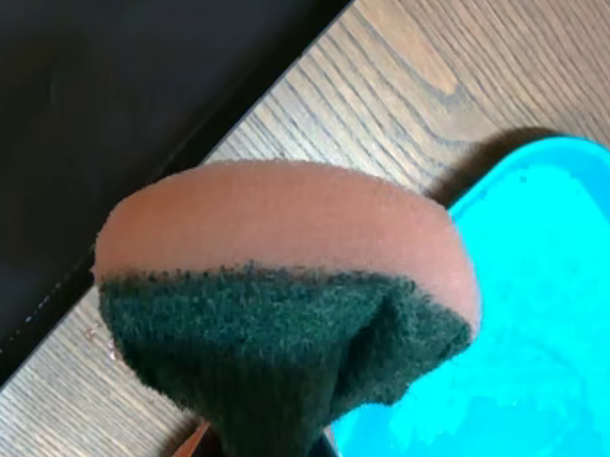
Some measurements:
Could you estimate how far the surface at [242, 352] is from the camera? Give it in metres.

0.063 metres.

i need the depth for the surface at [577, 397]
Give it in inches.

13.3 inches.

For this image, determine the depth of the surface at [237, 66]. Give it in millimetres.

250 millimetres.

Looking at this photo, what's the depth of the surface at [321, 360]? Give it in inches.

2.5 inches.

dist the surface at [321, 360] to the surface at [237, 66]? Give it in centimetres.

20.6 centimetres.

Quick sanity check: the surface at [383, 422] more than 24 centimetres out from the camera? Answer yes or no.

Yes.

